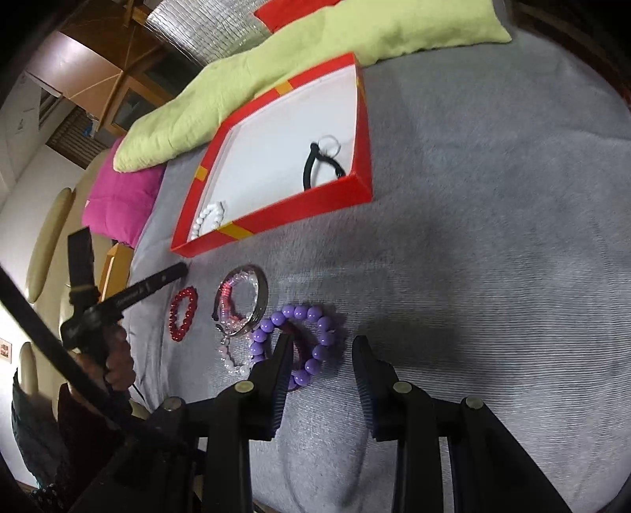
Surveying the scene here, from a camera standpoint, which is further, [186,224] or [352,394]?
[186,224]

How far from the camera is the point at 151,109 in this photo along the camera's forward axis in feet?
2.105

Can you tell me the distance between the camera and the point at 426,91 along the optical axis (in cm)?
17.3

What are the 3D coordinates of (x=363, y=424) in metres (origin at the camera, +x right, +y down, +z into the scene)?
(0.024, 0.083, 0.117)

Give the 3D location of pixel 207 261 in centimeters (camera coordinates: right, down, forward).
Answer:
(-12.8, -1.8, 25.5)

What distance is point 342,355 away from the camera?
13.7cm

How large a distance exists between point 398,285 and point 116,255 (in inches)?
27.19

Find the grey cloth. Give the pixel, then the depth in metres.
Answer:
(493,197), 0.118 metres

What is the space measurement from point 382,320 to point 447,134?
153 millimetres

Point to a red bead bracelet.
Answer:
(182, 314)

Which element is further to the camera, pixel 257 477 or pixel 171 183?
pixel 171 183

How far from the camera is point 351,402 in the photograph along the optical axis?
12.5 cm

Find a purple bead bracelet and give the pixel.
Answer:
(300,343)

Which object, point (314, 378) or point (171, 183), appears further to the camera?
point (171, 183)

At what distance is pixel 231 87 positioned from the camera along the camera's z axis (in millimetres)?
293

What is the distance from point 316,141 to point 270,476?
0.300m

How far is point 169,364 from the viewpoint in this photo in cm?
24.6

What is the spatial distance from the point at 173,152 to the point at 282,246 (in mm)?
426

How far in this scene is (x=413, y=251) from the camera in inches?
5.35

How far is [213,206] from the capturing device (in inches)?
10.79
